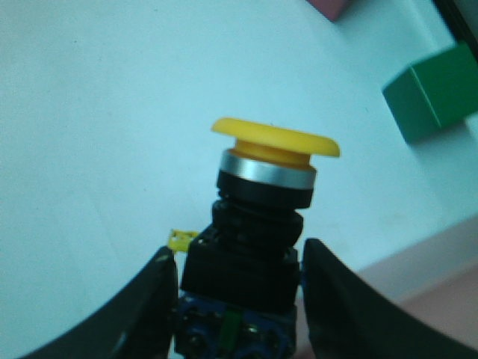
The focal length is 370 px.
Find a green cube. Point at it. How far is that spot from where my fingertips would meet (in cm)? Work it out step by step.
Where the fingertips would meet: pixel (245, 271), depth ≈ 11.7 cm
Green cube: pixel (432, 96), depth ≈ 26.9 cm
Ahead = object depth − fingertip depth = 26.9 − 11.7 = 15.2 cm
Right of the fingertips ≈ 13.9 cm
Down from the fingertips ≈ -8.5 cm
Straight-line distance = √(ahead² + right² + down²) = √(15.2² + 13.9² + (-8.5)²) = 22.3 cm
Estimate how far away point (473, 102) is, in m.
0.27
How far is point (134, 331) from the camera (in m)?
0.07
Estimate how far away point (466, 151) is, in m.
0.31
